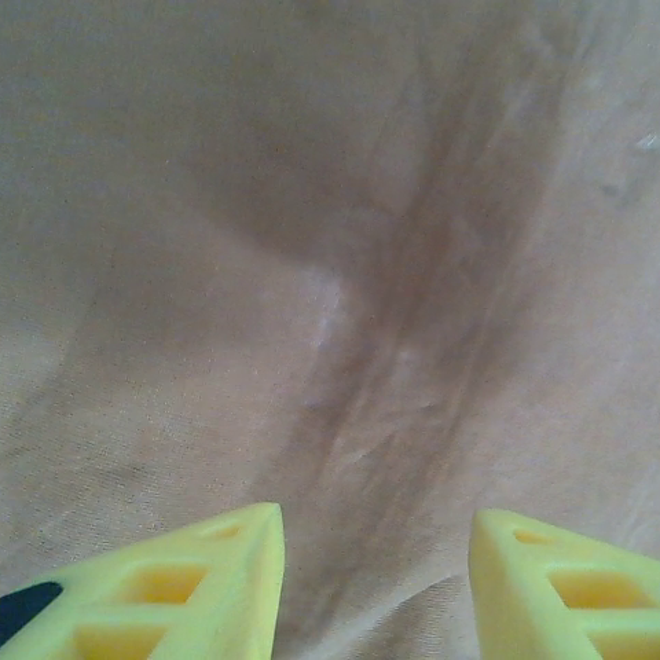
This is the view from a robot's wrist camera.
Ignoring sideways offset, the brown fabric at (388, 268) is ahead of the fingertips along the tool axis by 74 mm.
